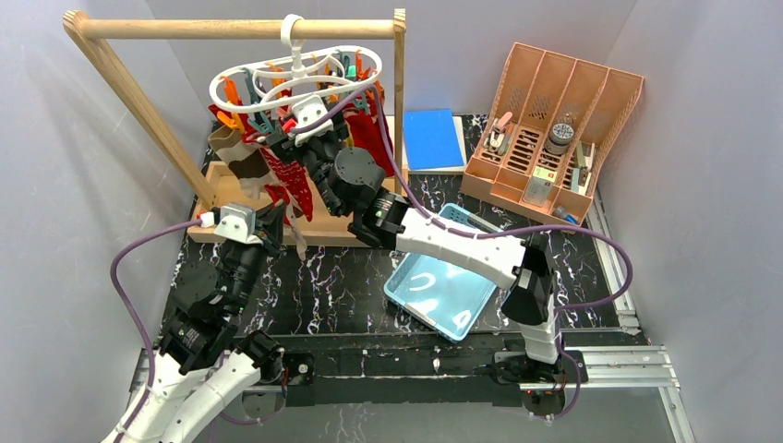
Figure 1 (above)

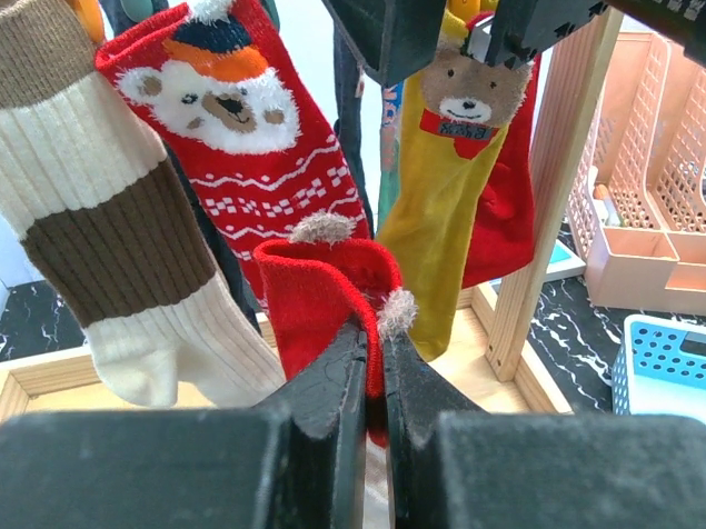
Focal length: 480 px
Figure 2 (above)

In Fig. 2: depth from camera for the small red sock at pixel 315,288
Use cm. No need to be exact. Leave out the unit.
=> 14
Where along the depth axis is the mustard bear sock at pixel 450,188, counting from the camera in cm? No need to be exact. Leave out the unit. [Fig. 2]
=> 28
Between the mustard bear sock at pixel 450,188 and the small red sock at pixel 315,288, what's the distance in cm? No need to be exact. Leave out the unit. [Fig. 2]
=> 17
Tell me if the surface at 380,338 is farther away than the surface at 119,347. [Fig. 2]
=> No.
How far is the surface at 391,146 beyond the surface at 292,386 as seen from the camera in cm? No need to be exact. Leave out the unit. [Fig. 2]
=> 19
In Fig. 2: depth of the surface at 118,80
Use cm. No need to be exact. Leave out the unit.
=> 17
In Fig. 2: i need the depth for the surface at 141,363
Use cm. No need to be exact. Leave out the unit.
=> 26
